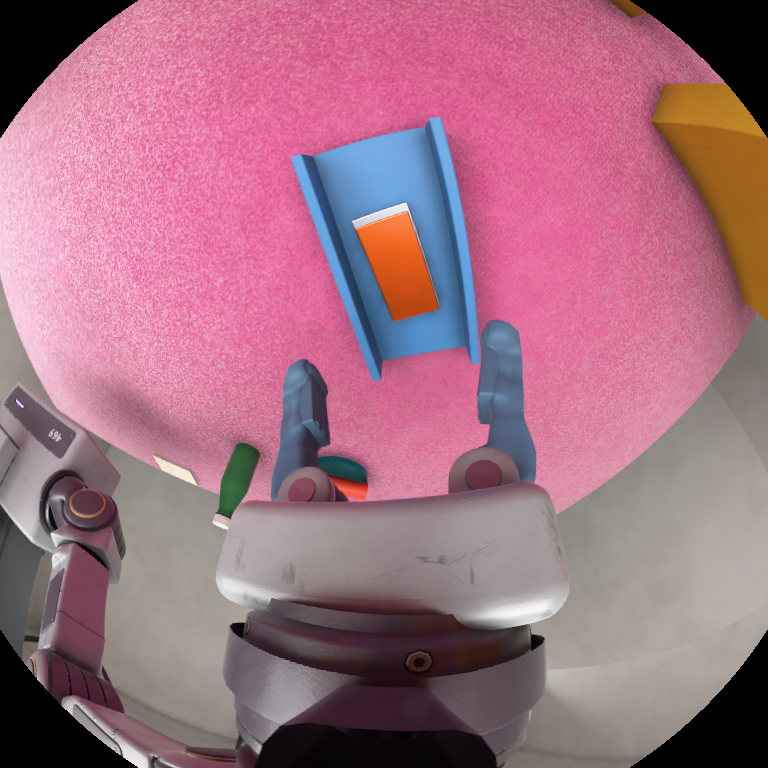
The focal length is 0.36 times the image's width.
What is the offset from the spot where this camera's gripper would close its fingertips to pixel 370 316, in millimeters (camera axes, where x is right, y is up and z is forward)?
(-21, 61, 169)

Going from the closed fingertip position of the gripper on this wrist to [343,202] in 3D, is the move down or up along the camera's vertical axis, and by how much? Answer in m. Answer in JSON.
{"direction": "up", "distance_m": 0.154}

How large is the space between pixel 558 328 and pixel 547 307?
3.7 centimetres

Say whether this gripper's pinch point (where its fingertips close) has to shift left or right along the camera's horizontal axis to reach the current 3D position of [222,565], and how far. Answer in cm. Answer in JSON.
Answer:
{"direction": "left", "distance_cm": 4.2}

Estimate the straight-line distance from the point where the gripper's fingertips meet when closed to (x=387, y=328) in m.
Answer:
0.18

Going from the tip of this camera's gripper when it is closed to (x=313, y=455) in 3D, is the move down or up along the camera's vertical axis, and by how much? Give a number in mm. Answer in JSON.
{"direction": "down", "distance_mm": 37}

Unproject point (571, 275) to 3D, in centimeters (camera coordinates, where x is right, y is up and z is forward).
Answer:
(21.2, 12.3, 24.4)

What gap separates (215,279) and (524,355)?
15.58 inches

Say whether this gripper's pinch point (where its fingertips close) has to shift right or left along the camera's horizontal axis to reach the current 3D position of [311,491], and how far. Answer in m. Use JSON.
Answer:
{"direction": "left", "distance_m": 0.027}

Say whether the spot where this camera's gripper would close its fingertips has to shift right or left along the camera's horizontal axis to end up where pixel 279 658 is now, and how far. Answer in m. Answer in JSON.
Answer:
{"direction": "left", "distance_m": 0.020}

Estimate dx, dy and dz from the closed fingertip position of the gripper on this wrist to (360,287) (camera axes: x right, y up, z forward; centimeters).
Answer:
(-3.0, 8.7, 14.7)

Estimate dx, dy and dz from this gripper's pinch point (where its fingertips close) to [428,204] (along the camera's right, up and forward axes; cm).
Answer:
(3.4, 15.0, 8.7)

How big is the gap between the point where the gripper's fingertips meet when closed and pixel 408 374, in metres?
0.23

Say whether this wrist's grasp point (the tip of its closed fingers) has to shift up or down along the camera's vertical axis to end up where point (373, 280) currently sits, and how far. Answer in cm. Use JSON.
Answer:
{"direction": "up", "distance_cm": 9.3}

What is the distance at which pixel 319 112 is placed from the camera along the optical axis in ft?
0.51

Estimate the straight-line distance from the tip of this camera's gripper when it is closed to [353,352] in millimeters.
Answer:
218

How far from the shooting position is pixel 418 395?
37.8cm

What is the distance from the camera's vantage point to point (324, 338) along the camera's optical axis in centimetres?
32.2

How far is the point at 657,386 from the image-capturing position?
339mm

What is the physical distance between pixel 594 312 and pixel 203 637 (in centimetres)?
300.9
